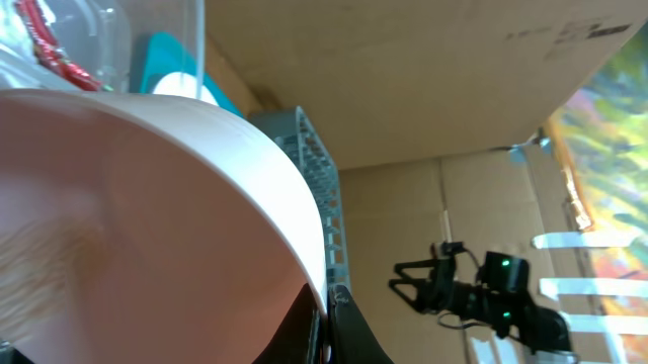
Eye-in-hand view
**Question:** Work out how far the surface at column 609, row 135 is from the camera's viewpoint. [millimeters] No need to be exact.
**Answer:** 1054

**Question:** What distance separates the surface at column 181, row 55 from the camera? [millimeters] No need to be exact.
**Answer:** 441

**Question:** which one closer to camera, the surface at column 210, row 323 or the surface at column 490, row 167?
**Answer:** surface at column 210, row 323

**Question:** From the camera's point of view, which is nearer: the surface at column 529, row 58 or the surface at column 83, row 157?
**Answer:** surface at column 83, row 157

